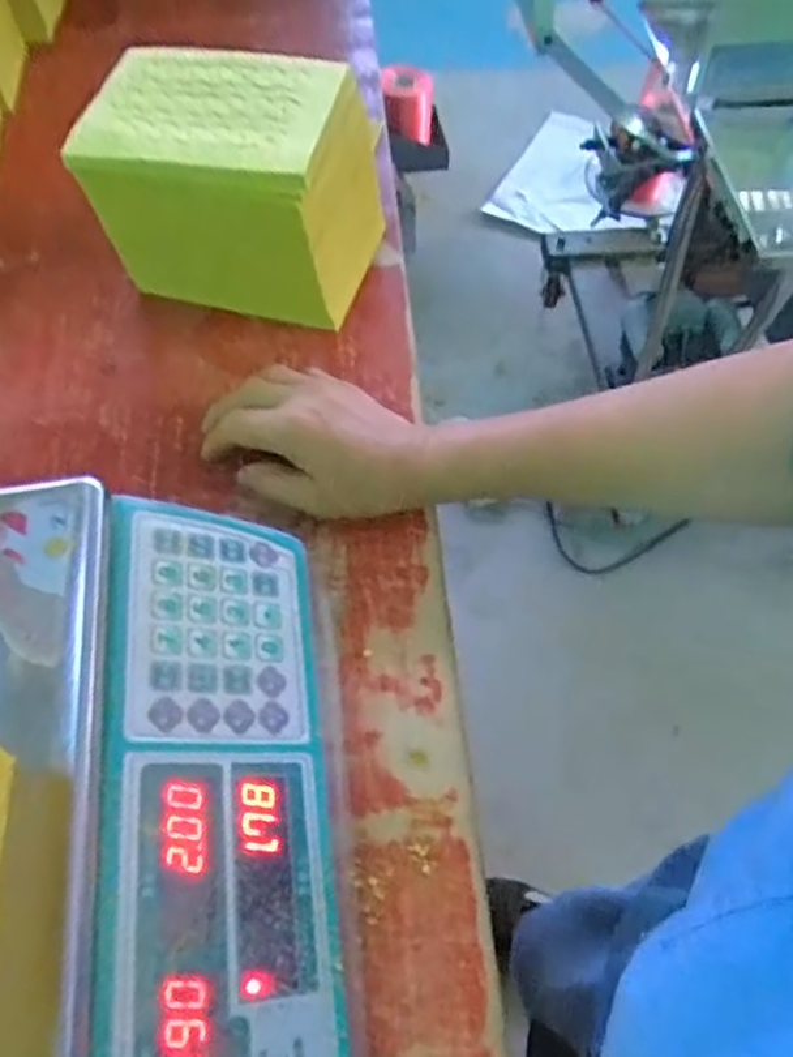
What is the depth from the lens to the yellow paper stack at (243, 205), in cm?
55.1
